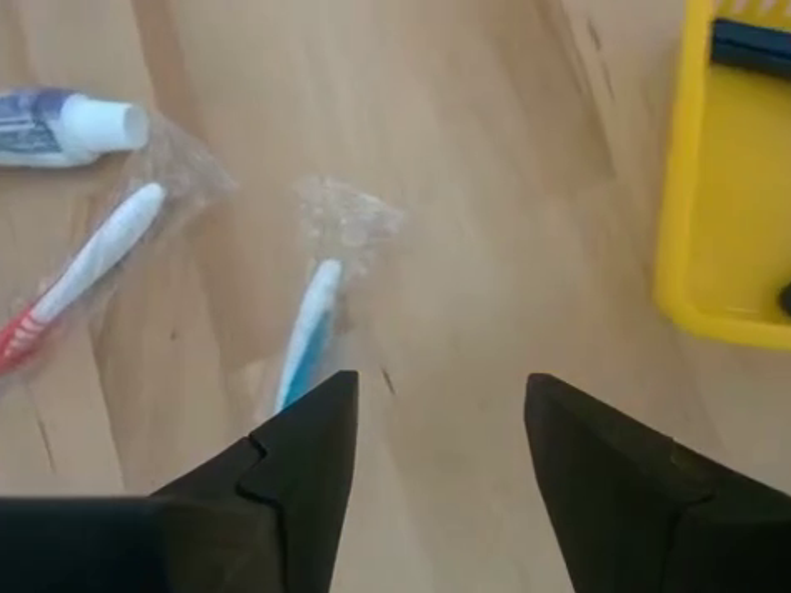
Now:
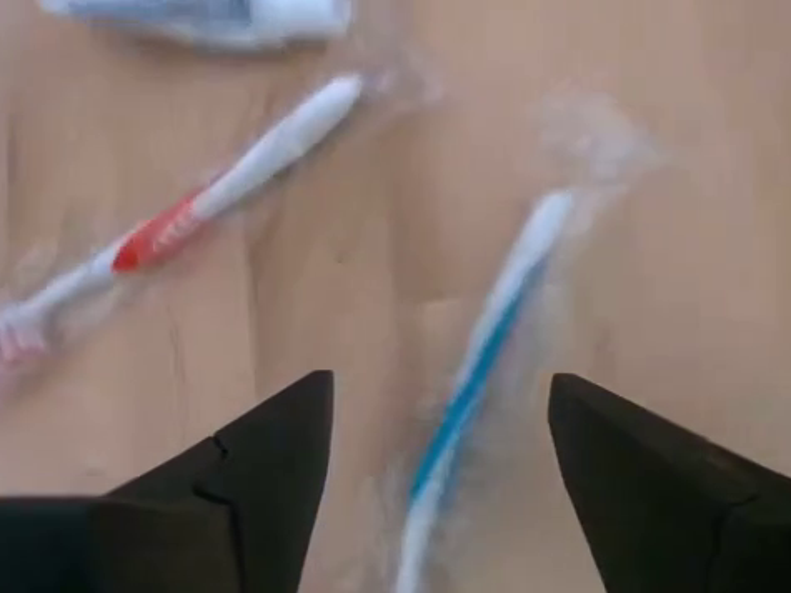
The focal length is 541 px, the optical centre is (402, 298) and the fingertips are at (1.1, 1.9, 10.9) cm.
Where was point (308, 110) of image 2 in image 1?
[121, 216]
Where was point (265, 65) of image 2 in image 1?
[81, 176]
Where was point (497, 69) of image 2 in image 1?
[272, 162]
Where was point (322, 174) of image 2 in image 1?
[145, 265]
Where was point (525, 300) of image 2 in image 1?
[316, 351]
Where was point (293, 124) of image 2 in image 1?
[114, 227]
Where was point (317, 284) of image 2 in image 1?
[156, 362]
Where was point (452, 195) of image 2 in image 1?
[250, 272]
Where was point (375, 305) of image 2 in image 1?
[206, 373]
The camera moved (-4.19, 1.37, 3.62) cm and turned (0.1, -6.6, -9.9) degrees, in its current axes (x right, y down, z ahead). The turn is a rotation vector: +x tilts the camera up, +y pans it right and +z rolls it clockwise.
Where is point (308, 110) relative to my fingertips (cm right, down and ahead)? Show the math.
Same point in image 1: (121, 216)
Lens distortion: small
With the camera's turn undone = (121, 216) rotated by (-0.1, 6.6, 9.9) degrees = (213, 181)
Disparity in x = 213 - 308 = -95 px
Pixels from centre = 213 - 402 = -189 px
Depth = (focal length · move right - pixels from centre · move ahead) / disparity = (541 · (-4.19) - (-189) · 3.62) / (-95) = (-2266.79 - (-684.18)) / (-95) = -1582.61 / (-95) = 16.7 cm
Right of the camera = (x - centre x) · depth / focal length = (308 - 402) · 16.7 / 541 = -2.9 cm
Down from the camera = (y - centre y) · depth / focal length = (110 - 298) · 16.7 / 541 = -5.8 cm
Offset = (right, down, depth) - fingertips = (-2.9, -5.8, 16.7) - (1.1, 1.9, 10.9) = (-4.0, -7.7, 5.8) cm
If I closed now, would that point be between the fingertips? no
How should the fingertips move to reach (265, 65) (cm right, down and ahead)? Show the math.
Same point in image 1: (81, 176)
Lens distortion: small
With the camera's turn undone = (81, 176) rotated by (-0.1, 6.6, 9.9) degrees = (184, 139)
Disparity in x = 184 - 265 = -81 px
Pixels from centre = 184 - 402 = -218 px
Depth = (focal length · move right - pixels from centre · move ahead) / disparity = (541 · (-4.19) - (-218) · 3.62) / (-81) = (-2266.79 - (-789.16)) / (-81) = -1477.63 / (-81) = 18.2 cm
Right of the camera = (x - centre x) · depth / focal length = (265 - 402) · 18.2 / 541 = -4.6 cm
Down from the camera = (y - centre y) · depth / focal length = (65 - 298) · 18.2 / 541 = -7.8 cm
Offset = (right, down, depth) - fingertips = (-4.6, -7.8, 18.2) - (1.1, 1.9, 10.9) = (-5.7, -9.7, 7.3) cm
If I closed now, would that point be between the fingertips? no
